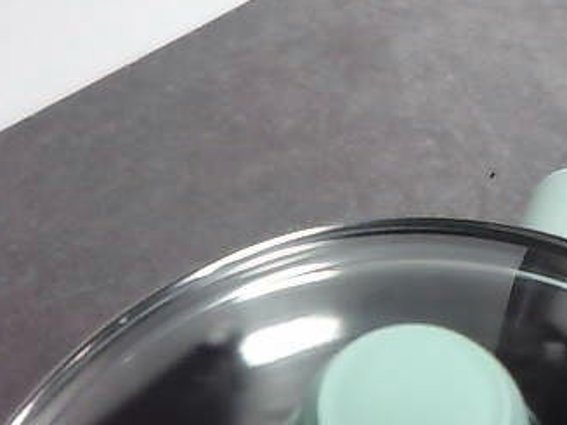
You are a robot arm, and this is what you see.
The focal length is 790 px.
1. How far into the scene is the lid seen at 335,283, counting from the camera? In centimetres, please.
18.3 cm
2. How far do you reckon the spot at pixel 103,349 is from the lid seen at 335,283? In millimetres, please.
52 mm
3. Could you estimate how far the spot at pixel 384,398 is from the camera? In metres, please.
0.101 m
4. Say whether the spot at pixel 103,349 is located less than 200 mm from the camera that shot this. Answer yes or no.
yes
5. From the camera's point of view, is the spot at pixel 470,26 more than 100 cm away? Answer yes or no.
no
